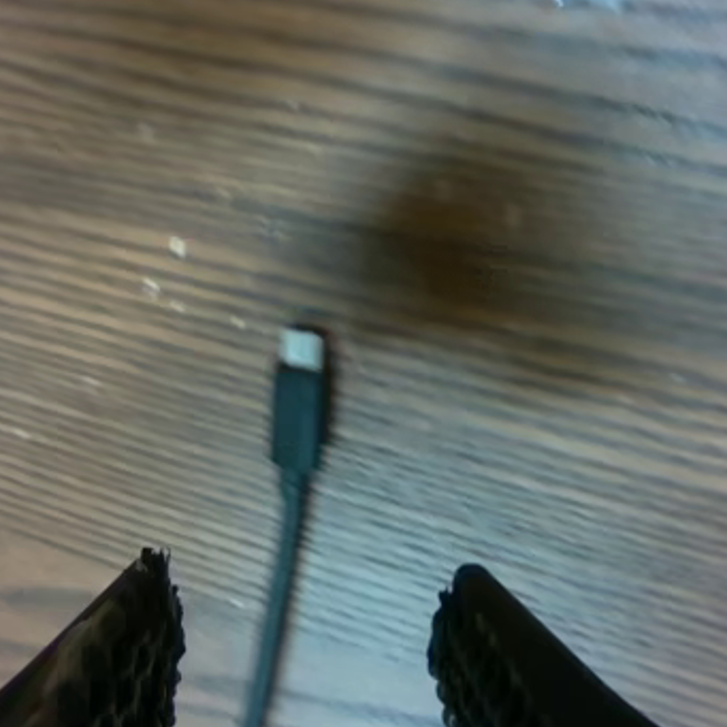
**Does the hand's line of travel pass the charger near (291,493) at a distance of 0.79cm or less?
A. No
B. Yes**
A

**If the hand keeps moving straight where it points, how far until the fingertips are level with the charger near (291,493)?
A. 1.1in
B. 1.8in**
B

